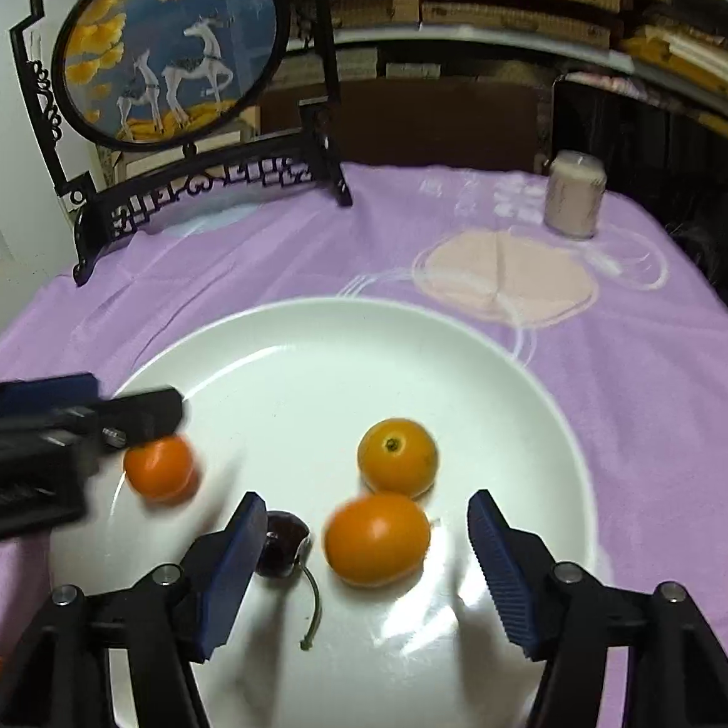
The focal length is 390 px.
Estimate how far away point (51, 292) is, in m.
0.390
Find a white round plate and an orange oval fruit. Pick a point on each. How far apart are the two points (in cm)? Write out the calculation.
White round plate: pixel (411, 676), depth ≈ 12.1 cm
Orange oval fruit: pixel (376, 538), depth ≈ 12.6 cm
Gap in the image plane ≈ 6.2 cm
Depth gap = 12.6 − 12.1 = 0.5 cm
Straight-line distance = √(gap in the image plane² + depth gap²) = √(6.2² + 0.5²) = 6.2 cm
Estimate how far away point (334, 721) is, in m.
0.109
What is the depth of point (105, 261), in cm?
42.9
